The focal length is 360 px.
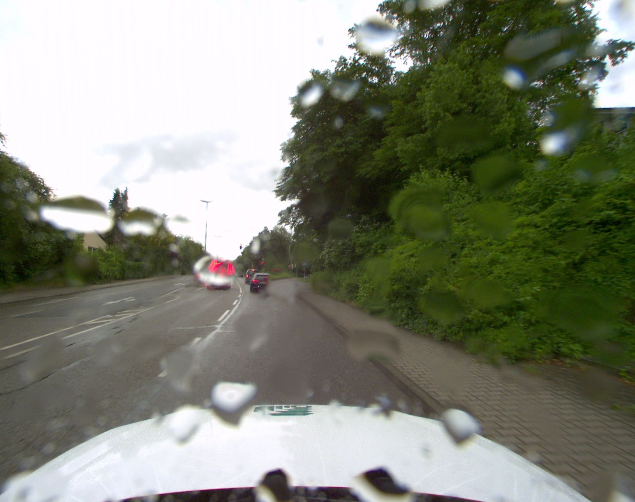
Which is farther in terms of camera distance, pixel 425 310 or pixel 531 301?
pixel 425 310

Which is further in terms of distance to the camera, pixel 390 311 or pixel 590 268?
pixel 390 311

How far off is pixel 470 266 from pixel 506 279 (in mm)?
784

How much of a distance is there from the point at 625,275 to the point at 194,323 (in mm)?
9928

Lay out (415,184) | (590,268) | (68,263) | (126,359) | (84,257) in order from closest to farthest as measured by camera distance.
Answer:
(126,359) < (590,268) < (415,184) < (68,263) < (84,257)

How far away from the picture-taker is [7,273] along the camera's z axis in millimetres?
17844

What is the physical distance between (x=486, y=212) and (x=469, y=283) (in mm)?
3327

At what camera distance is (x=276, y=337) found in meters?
8.25

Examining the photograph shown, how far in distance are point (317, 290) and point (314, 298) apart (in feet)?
26.3

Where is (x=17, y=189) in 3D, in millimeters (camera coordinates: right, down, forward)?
(-14735, -2978, 16003)

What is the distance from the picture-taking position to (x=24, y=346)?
6793 mm

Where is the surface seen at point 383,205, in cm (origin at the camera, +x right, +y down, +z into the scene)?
(463, -320, 2710)

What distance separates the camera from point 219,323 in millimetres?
10289

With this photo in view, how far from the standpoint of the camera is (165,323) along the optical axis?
10.2 m

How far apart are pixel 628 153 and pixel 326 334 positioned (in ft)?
25.3

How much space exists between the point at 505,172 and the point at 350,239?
11.2 meters

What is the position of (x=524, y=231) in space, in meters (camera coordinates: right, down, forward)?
(4.35, -0.38, 8.21)

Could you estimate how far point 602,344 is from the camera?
6.25 meters

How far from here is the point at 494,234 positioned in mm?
8398

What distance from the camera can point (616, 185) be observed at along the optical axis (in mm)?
7698

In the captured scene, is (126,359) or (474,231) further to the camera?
(474,231)

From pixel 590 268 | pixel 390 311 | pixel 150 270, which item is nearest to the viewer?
pixel 590 268

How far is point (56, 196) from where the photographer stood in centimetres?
2183
